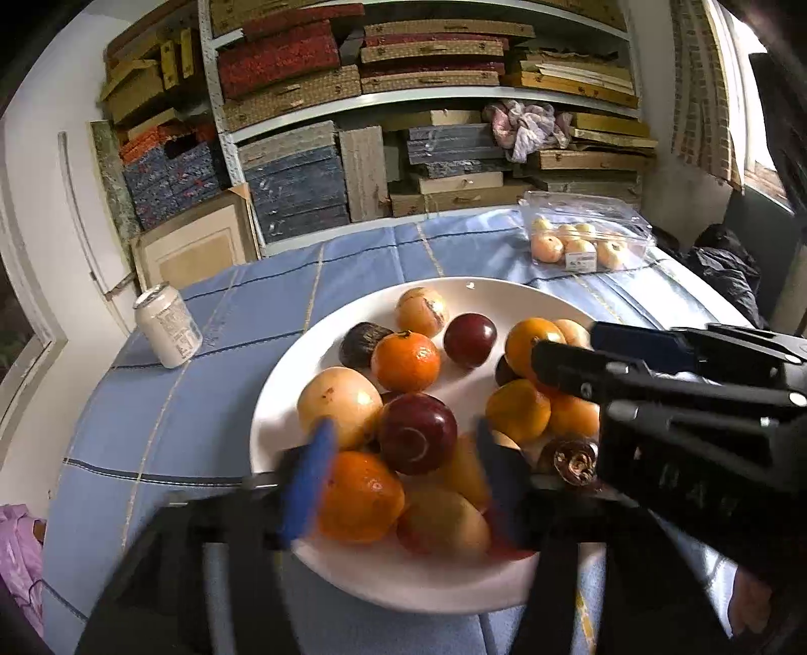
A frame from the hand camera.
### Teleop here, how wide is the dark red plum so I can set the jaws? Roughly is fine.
Approx. 0.04 m.

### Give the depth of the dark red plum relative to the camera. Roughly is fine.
Approx. 0.13 m.

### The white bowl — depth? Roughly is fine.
Approx. 0.27 m.

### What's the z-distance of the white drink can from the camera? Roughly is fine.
Approx. 0.27 m.

